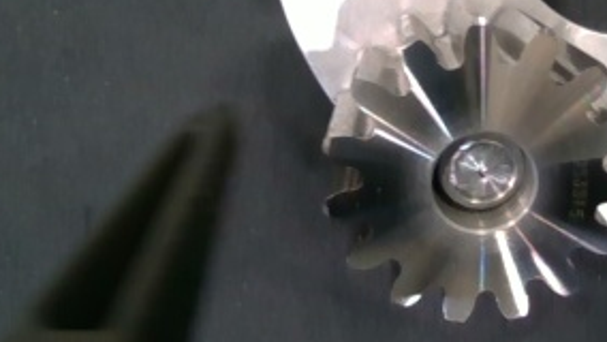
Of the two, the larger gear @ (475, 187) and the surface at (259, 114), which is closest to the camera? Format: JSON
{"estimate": "larger gear @ (475, 187)"}
